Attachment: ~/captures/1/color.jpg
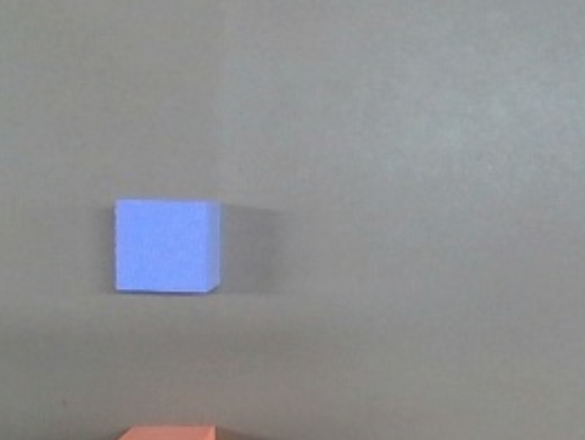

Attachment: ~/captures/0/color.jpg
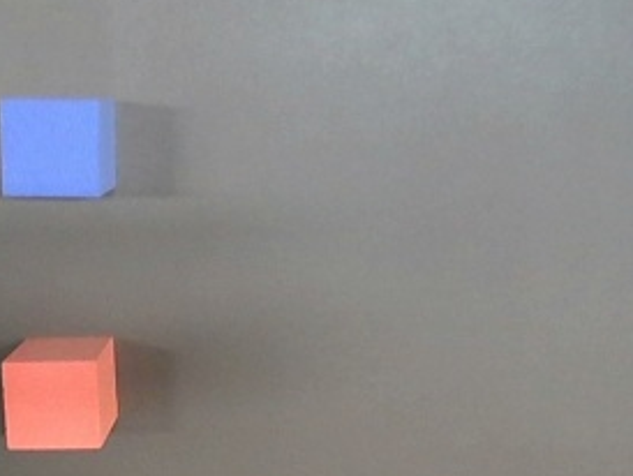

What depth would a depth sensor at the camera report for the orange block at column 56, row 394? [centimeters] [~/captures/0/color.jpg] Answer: 57.6
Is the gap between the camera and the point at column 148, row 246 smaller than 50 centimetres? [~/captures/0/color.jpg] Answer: no
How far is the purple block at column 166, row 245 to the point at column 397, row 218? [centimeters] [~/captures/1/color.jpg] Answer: 16.7
